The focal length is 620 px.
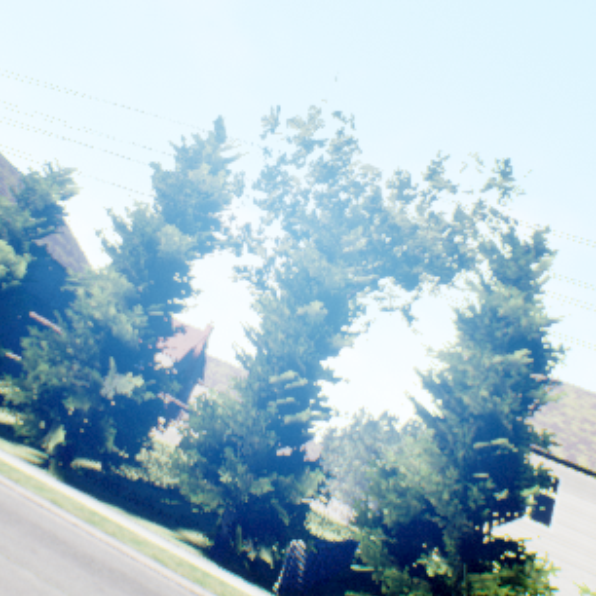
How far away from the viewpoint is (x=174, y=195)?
2056 centimetres

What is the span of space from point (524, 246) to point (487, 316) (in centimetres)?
277

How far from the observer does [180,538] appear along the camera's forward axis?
740 inches

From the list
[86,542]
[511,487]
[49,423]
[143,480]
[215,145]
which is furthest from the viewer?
[143,480]

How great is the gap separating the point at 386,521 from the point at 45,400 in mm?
9775

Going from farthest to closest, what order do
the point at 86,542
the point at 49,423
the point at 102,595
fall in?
the point at 49,423 → the point at 86,542 → the point at 102,595

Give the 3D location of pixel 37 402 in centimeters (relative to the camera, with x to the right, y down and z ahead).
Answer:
(-801, 300, 1970)

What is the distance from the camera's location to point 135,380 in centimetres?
1860

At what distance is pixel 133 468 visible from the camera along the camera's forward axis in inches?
955

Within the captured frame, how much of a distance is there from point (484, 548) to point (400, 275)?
920 inches

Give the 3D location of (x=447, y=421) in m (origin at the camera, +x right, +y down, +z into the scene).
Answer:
(4.03, 3.17, 18.53)

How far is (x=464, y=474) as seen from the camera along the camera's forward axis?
55.7 ft

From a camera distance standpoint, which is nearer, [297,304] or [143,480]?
[297,304]

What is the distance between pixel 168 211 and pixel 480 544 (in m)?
13.3

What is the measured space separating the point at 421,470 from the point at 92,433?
9.30m

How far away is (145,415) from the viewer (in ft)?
66.5

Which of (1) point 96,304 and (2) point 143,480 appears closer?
(1) point 96,304

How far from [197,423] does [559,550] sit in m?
16.2

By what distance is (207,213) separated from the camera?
21258 mm

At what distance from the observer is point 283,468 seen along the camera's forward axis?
63.4ft

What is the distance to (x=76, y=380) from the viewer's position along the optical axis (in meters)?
19.1

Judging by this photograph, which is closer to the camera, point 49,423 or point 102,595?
point 102,595

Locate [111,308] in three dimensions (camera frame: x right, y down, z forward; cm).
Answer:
(-560, 19, 1877)
